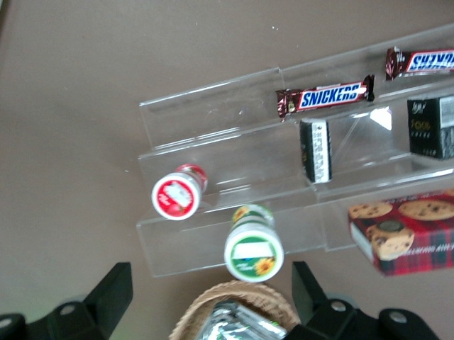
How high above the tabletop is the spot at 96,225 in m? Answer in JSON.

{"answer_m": 0.000}

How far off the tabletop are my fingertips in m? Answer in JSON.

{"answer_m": 0.329}

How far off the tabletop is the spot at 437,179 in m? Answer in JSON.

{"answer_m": 0.154}

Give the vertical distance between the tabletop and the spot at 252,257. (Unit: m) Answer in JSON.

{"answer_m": 0.233}

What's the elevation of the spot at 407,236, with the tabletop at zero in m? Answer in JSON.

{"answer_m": 0.232}

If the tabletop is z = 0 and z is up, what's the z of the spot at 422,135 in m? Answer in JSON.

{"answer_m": 0.119}

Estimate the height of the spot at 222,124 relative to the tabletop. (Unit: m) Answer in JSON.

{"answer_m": 0.000}

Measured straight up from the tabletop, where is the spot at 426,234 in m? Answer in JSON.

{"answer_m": 0.233}

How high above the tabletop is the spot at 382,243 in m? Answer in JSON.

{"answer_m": 0.231}

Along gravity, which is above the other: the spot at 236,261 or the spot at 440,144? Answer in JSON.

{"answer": "spot at 236,261"}

